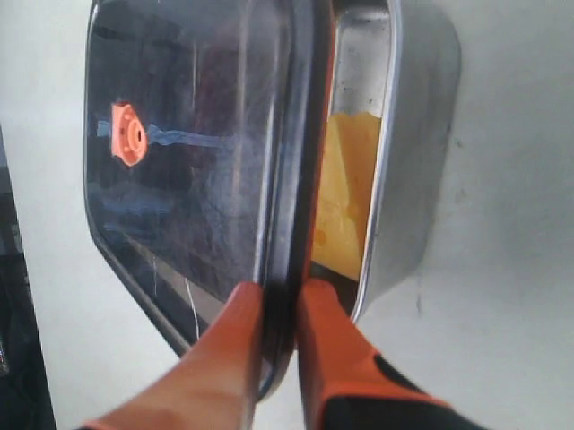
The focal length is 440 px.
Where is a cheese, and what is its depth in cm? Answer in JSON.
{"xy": [352, 139], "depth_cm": 17.9}
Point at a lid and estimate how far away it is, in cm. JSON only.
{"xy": [224, 148], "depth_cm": 14.9}
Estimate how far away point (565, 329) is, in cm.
16.2
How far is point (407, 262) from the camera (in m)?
0.194
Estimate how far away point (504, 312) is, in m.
0.177
